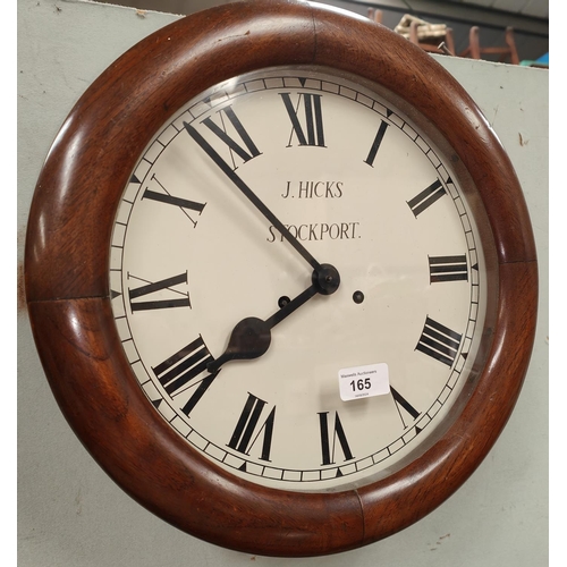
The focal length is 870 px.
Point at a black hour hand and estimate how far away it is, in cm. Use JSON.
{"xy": [260, 329], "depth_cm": 62.3}
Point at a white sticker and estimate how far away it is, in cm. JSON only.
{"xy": [364, 381], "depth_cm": 65.1}
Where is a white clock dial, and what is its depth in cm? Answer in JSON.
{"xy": [256, 272], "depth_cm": 63.1}
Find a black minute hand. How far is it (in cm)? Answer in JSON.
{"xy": [251, 195], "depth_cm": 62.5}
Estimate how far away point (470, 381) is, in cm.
68.0
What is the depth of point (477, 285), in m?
0.693
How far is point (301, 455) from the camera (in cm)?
62.8
